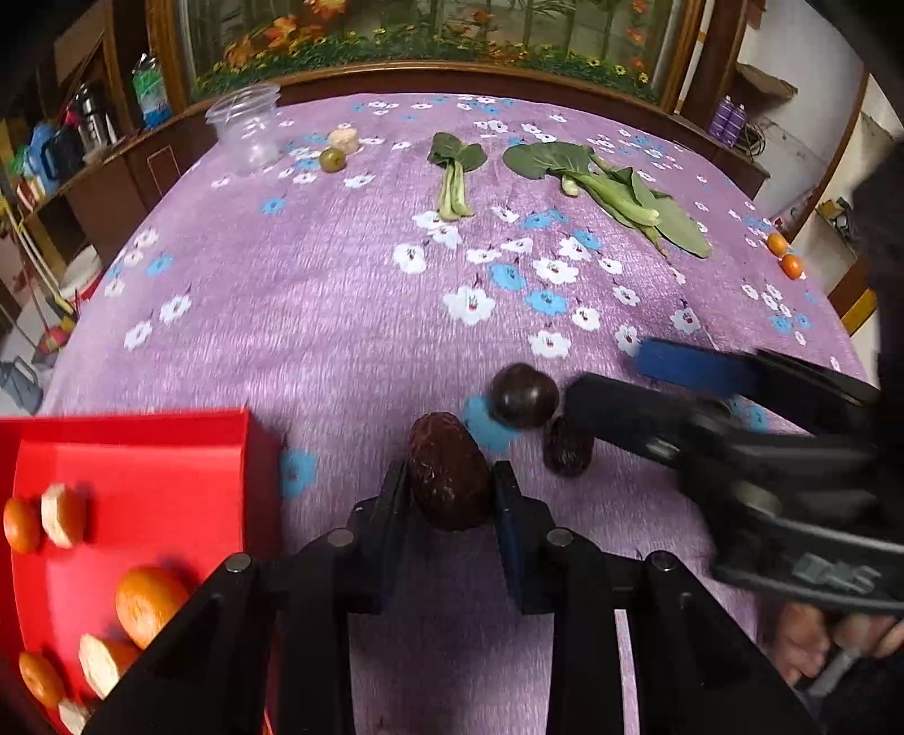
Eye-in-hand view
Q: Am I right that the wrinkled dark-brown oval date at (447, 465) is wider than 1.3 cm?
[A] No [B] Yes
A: [B] Yes
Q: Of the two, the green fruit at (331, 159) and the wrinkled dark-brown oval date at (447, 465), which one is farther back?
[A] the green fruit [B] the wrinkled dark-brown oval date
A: [A] the green fruit
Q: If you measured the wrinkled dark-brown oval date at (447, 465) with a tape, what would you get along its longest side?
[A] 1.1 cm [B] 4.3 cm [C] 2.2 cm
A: [B] 4.3 cm
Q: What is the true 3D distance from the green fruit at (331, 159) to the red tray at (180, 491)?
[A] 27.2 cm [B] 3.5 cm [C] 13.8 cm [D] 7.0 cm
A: [A] 27.2 cm
